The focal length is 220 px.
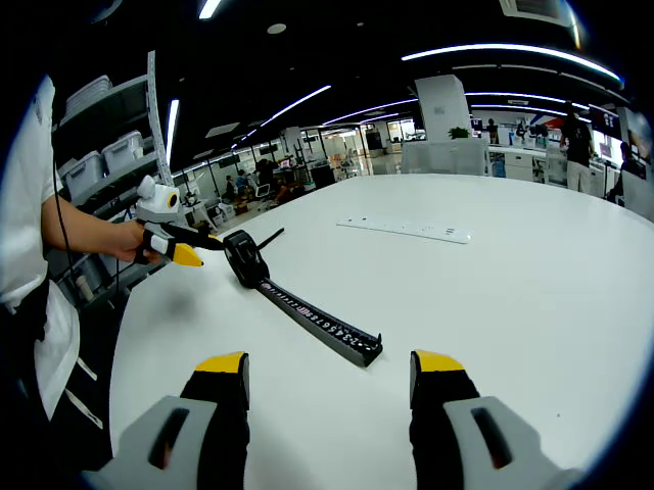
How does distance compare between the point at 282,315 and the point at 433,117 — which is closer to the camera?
the point at 282,315

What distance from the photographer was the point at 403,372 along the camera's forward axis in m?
0.15

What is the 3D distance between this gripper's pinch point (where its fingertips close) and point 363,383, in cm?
5.9

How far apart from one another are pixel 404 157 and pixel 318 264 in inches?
35.10

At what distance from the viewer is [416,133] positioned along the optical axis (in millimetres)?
4601

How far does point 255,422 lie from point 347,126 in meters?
5.99

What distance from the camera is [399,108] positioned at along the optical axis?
4583 mm

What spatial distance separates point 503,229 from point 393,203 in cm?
30.2

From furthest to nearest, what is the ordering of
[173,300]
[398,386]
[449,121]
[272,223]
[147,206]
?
[449,121], [272,223], [173,300], [147,206], [398,386]

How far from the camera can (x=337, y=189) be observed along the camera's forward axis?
0.90 m

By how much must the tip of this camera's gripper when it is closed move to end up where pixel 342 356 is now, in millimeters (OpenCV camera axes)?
(7, 35, 58)

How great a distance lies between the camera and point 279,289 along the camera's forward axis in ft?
0.97

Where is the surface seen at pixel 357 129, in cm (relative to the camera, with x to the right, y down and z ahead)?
(68.8, -323.3, 500.1)

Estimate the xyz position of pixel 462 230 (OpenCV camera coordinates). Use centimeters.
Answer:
(23.6, -3.9, 33.6)

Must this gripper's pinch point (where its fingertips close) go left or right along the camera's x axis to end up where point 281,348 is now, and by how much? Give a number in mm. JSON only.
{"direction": "left", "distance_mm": 56}

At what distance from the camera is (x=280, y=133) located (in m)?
5.25

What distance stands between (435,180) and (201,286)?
32.22 inches

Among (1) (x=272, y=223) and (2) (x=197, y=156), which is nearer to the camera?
(1) (x=272, y=223)

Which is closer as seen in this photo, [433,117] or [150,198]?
[150,198]

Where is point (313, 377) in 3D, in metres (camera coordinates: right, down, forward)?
(-0.016, 0.111, 0.169)

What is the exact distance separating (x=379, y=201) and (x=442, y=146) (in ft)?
1.79

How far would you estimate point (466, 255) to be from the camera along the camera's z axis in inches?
10.59

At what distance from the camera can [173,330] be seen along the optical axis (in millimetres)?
263

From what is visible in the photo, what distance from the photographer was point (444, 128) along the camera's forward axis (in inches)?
148.38

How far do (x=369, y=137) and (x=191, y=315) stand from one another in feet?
18.71

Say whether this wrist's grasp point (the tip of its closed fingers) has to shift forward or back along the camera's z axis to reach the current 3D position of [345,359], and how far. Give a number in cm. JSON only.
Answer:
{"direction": "forward", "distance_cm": 5.4}

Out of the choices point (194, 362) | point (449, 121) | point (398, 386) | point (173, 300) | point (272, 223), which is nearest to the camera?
point (398, 386)
